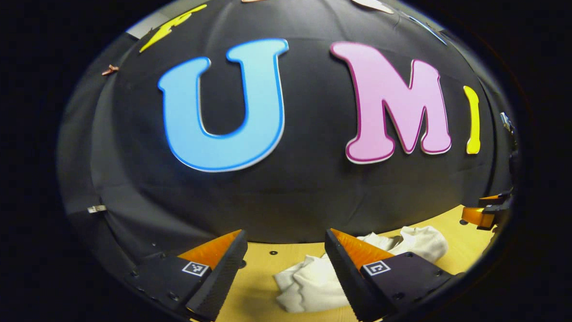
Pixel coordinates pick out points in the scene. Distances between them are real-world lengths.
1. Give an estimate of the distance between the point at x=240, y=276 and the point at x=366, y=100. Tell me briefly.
Looks like 56.8 centimetres.
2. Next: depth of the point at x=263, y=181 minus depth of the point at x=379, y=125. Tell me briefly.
6.3 centimetres more distance.
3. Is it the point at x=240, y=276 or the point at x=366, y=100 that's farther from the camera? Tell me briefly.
It would be the point at x=240, y=276.
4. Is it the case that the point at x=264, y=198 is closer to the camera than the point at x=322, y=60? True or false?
false
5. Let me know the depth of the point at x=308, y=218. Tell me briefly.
34.8 centimetres or so.
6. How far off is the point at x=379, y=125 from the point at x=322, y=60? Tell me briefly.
Roughly 18.3 centimetres in a straight line.
